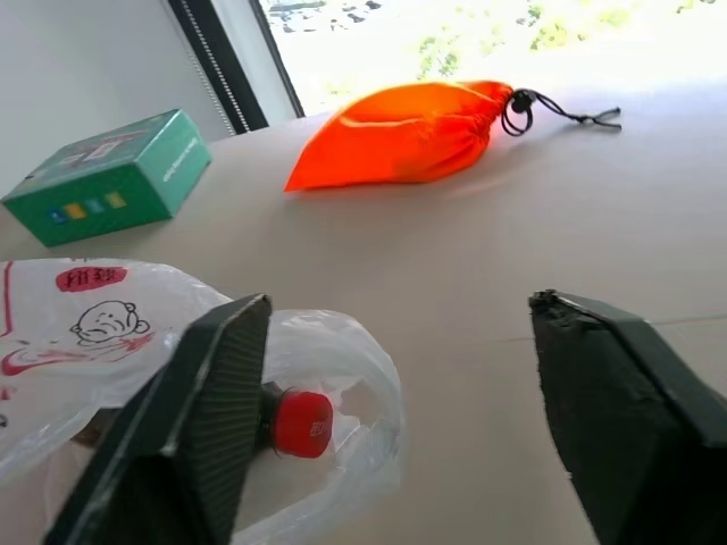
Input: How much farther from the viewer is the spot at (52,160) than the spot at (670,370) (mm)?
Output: ~517 millimeters
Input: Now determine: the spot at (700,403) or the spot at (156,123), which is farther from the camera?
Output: The spot at (156,123)
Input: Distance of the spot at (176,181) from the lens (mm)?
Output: ~521 millimeters
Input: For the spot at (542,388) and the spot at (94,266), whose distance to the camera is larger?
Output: The spot at (94,266)
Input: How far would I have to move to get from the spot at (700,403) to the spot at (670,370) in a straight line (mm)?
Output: ~6 millimeters
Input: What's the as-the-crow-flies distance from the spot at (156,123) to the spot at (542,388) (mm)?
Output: ~584 millimeters
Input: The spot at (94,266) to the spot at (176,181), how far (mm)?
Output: ~351 millimeters
